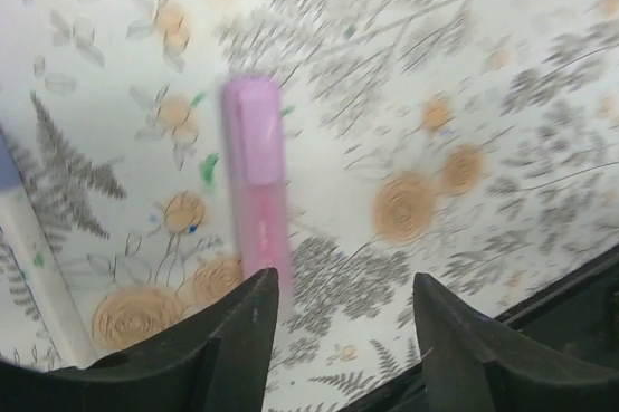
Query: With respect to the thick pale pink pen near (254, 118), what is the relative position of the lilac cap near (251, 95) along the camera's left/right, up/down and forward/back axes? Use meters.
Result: Left by 0.000 m, then up by 0.010 m, then back by 0.004 m
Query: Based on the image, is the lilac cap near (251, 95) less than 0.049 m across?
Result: Yes
